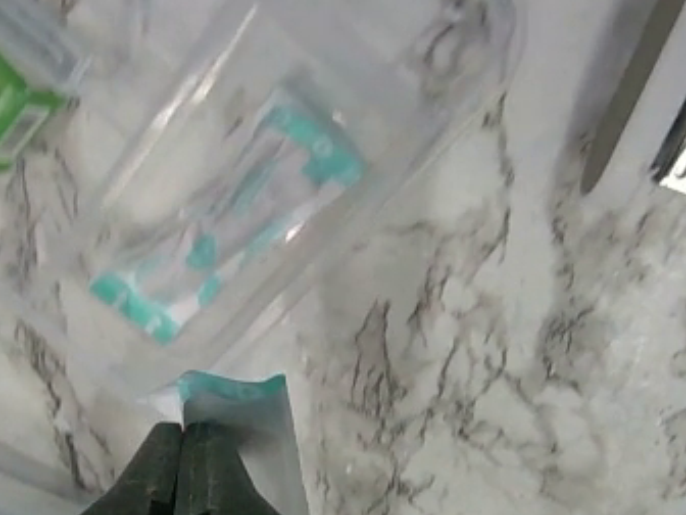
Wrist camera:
**Question:** From this vantage point, how far off is the spot at [619, 252] in m? Number only.
**Answer:** 0.214

**Question:** From this vantage point, how far off is the spot at [331, 3] in m? Number only.
**Answer:** 0.203

**Question:** From this vantage point, how far off is the spot at [464, 321] in m? Number only.
**Answer:** 0.230

